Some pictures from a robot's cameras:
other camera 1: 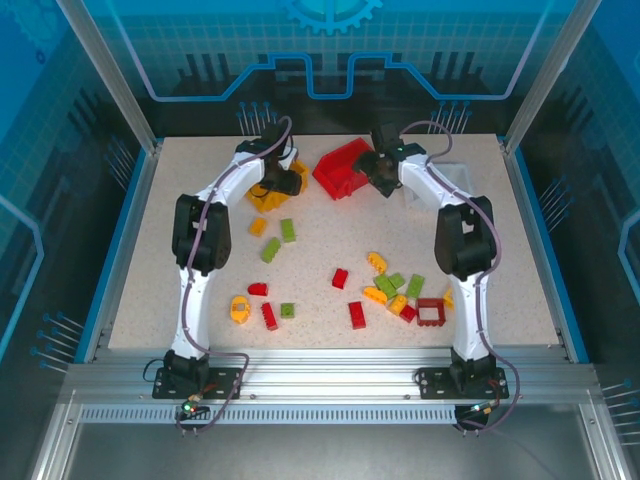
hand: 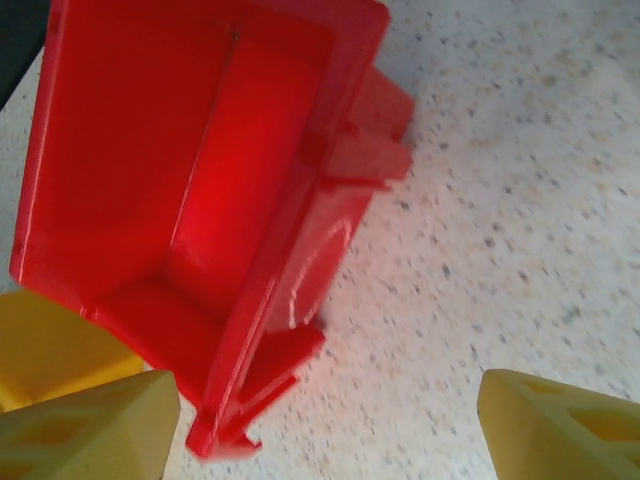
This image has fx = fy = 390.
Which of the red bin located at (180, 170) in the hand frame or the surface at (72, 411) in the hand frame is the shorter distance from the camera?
surface at (72, 411) in the hand frame
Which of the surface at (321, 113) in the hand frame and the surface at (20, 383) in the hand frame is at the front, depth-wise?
surface at (321, 113) in the hand frame
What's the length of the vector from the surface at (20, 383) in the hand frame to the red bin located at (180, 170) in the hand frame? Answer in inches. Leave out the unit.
5.2
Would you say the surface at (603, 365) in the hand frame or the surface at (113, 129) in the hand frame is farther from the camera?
surface at (113, 129) in the hand frame
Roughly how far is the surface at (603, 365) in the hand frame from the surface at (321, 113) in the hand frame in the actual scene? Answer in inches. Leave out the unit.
5.3
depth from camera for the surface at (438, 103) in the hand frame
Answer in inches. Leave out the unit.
6.1
